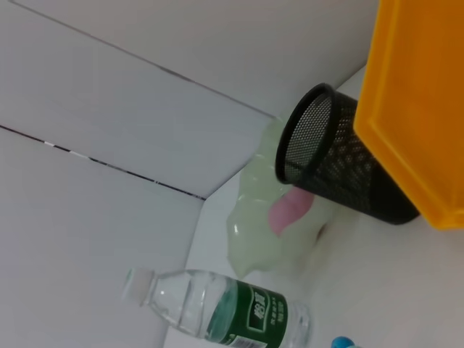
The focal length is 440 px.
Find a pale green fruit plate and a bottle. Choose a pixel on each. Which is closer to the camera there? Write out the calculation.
Pale green fruit plate: pixel (257, 217), depth ≈ 57.2 cm
Bottle: pixel (217, 308), depth ≈ 39.4 cm
Compare the depths: 39.4 < 57.2
Closer: bottle
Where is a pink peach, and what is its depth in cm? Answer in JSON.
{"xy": [290, 211], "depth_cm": 45.1}
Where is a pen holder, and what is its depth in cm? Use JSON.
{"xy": [333, 167], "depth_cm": 31.4}
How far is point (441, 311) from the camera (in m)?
0.29
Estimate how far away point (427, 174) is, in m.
0.23
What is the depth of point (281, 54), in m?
0.54
